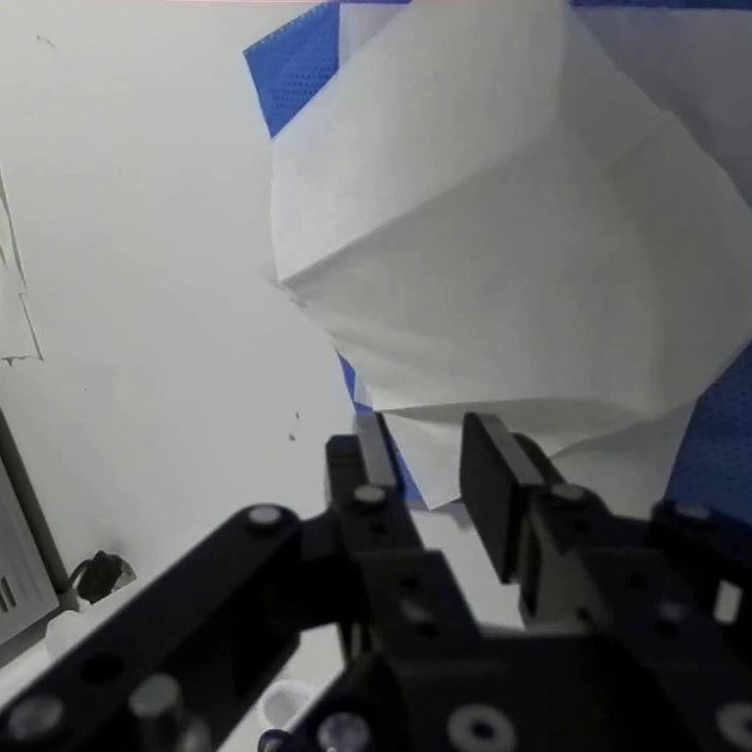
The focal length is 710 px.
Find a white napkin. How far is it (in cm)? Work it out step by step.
Pixel: (531, 262)
Edges: (372, 39), (635, 423)
Apparent size = sqrt((635 - 372)**2 + (423 - 39)**2) = 465 px
True size ~ 17.6 cm
Depth = focal length * true size / apparent size = 710 * 17.6 / 465 = 26.9 cm
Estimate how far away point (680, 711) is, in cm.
6.9
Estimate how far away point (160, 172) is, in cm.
43.2
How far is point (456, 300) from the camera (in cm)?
30.3
